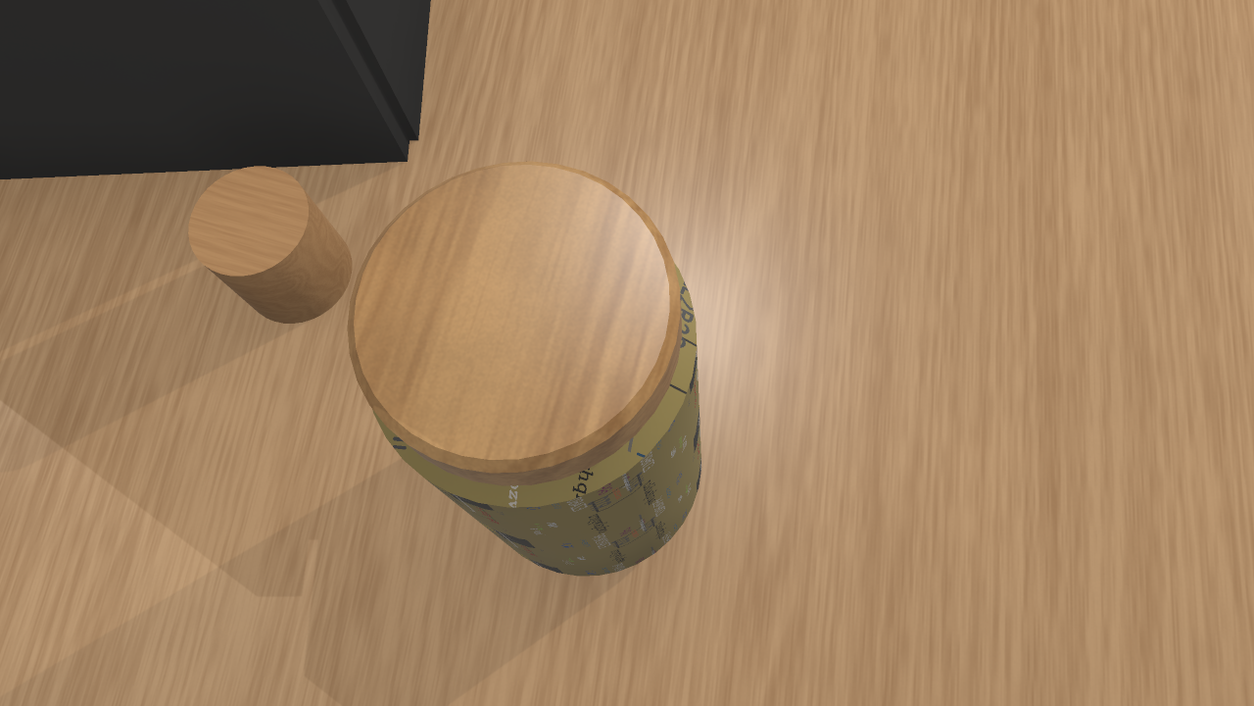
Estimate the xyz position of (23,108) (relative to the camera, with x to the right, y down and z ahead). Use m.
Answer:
(-0.206, -0.083, 0.328)

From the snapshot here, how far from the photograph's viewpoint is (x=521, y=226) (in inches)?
7.64

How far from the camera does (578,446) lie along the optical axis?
0.583 feet

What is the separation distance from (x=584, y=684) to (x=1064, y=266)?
209 mm

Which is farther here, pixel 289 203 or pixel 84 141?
pixel 84 141

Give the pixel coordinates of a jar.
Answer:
[536, 362]

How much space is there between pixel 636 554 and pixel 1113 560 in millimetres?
145

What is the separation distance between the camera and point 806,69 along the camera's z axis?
14.16 inches

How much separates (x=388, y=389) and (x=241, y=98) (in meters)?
0.187

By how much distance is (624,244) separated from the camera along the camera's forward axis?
191mm

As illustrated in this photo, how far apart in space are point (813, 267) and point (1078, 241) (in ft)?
0.294

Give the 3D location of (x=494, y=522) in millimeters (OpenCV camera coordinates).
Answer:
(-30, 39, 220)

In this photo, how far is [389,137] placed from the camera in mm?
345

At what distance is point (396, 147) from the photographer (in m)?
0.351

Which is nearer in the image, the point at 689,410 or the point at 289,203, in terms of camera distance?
the point at 689,410

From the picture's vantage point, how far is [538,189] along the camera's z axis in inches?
7.74

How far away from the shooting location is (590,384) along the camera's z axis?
181 mm
